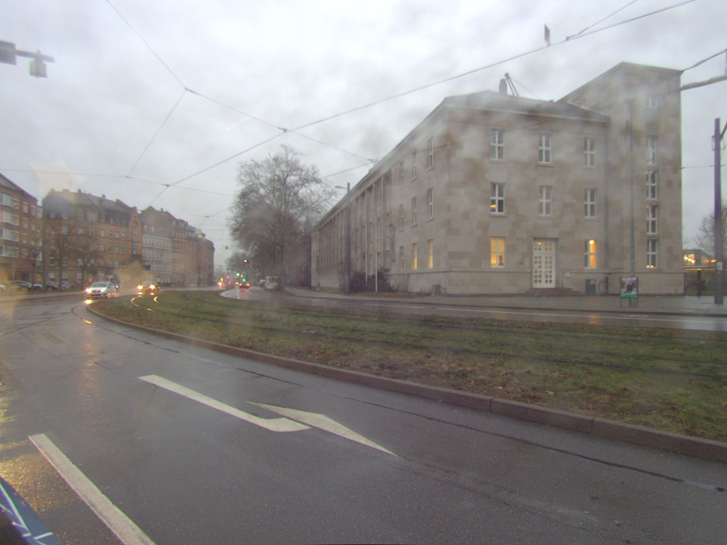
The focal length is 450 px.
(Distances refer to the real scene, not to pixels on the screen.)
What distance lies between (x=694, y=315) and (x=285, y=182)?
144 feet

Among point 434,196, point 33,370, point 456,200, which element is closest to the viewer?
point 33,370

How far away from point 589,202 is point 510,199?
6291mm

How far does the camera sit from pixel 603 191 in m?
31.9

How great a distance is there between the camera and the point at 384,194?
4411 centimetres

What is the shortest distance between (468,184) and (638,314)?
1505 cm

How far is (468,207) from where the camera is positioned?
96.5ft

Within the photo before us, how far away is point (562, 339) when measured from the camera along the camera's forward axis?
10.3 metres

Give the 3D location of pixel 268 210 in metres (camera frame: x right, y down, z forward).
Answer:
(-11.31, -7.13, 53.89)

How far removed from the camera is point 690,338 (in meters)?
10.7

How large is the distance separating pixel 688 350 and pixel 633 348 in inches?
35.3

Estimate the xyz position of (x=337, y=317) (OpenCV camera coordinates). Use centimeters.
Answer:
(-97, 166, 1721)

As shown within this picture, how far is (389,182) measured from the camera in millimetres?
42653

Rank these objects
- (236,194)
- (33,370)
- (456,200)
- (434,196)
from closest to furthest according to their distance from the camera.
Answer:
(33,370) < (456,200) < (434,196) < (236,194)

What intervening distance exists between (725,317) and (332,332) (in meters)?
13.5

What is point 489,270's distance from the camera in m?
29.6

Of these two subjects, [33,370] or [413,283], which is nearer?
[33,370]

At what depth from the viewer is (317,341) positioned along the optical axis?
9931 millimetres

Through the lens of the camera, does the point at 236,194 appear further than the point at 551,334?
Yes

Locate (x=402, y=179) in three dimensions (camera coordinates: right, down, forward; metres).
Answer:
(3.34, -7.79, 39.02)

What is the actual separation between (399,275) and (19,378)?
1281 inches

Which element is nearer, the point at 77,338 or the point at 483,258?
the point at 77,338

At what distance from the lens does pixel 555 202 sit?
3093 centimetres
